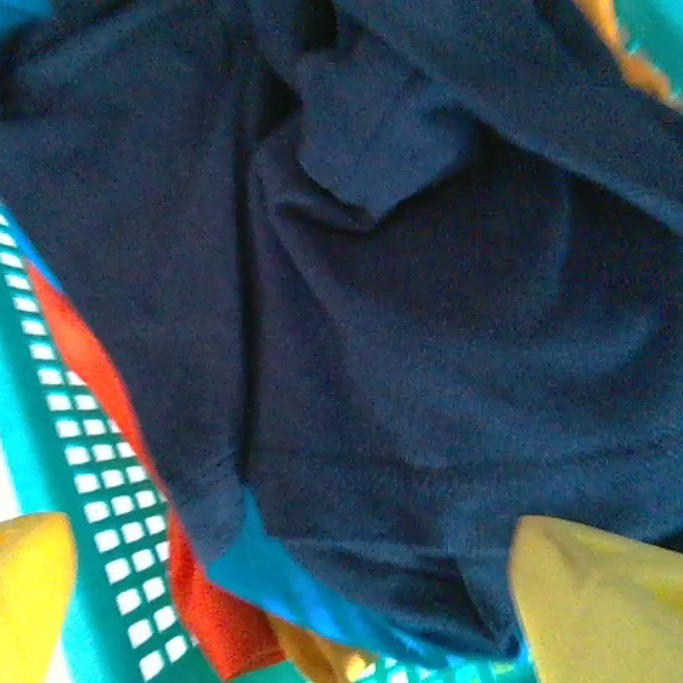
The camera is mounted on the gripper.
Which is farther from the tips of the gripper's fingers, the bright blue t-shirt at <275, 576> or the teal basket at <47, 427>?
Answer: the teal basket
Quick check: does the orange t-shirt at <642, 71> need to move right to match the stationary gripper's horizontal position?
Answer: no
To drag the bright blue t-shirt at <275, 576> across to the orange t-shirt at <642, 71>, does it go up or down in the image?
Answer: up
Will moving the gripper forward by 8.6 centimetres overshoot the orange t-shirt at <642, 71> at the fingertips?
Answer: no
